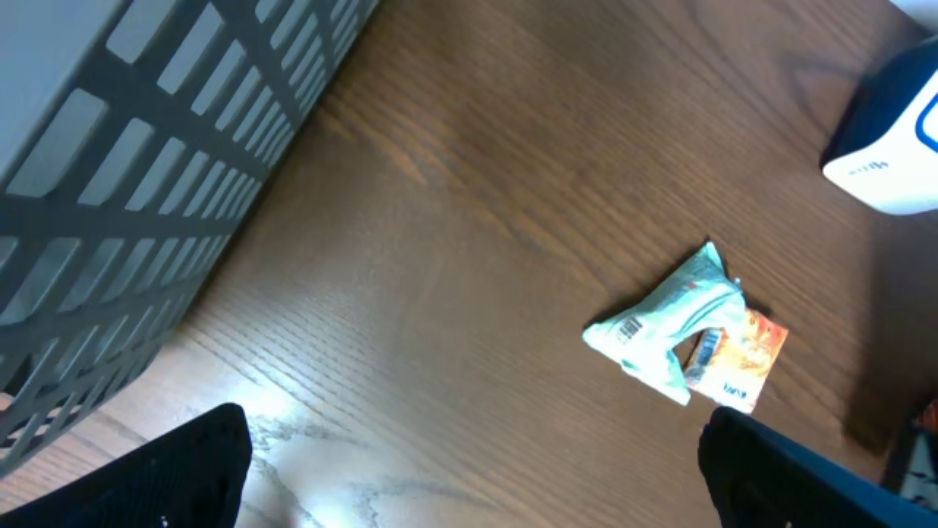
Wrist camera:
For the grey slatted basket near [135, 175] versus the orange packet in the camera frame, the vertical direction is up.
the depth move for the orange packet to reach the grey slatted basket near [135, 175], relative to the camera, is closer
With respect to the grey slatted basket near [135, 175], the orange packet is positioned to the right in the frame.
